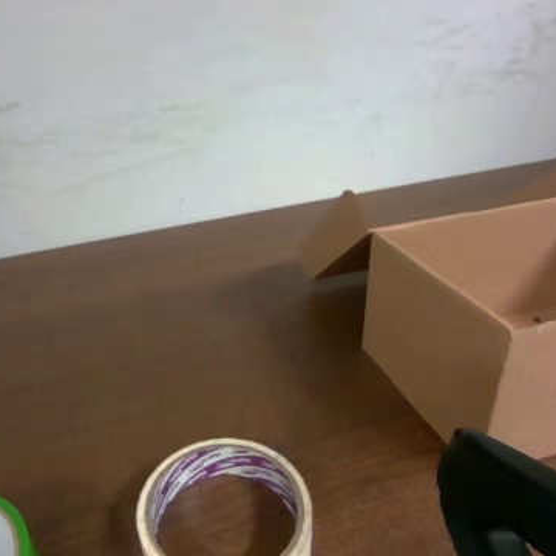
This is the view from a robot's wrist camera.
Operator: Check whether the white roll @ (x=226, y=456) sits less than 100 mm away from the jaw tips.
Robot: No
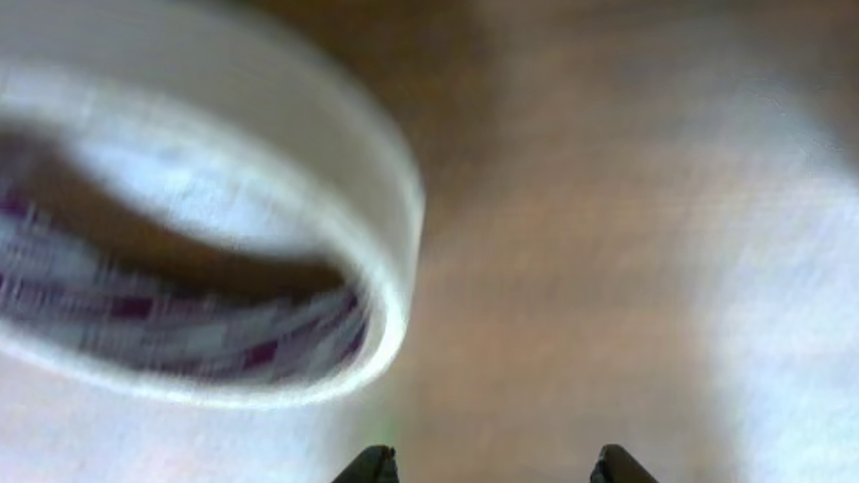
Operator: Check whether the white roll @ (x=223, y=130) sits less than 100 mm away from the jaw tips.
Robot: Yes
